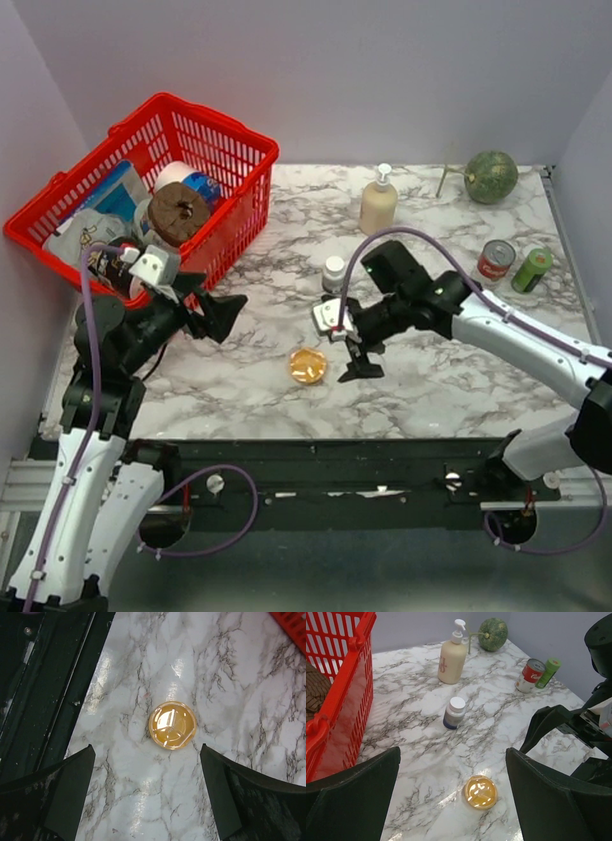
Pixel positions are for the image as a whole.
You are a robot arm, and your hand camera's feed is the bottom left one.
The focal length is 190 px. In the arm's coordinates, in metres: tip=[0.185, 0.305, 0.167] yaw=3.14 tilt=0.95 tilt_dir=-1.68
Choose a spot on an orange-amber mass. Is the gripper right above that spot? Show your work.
Orange-amber mass: pixel (172, 724)
Spot straight below the gripper: (136, 746)
Gap right in the picture ≈ 0.056 m
Gap up in the picture ≈ 0.034 m
Picture right, in the arm's axes = (cos(yaw), sin(yaw)) = (cos(3.14), sin(3.14)) = (-1.000, 0.002)
Picture up, in the arm's axes = (-sin(yaw), cos(yaw)) = (-0.002, -1.000)
Move = gap right · picture right + gap up · picture up = 0.056 · (-1.000, 0.002) + 0.034 · (-0.002, -1.000) = (-0.056, -0.034) m
Goal = tip + move = (0.185, 0.305) + (-0.056, -0.034) = (0.129, 0.271) m
Distance to move = √((-0.056)² + (-0.034)²) = 0.066 m
Lined up (within 0.02 m)? 0.066 ≥ 0.02, so no
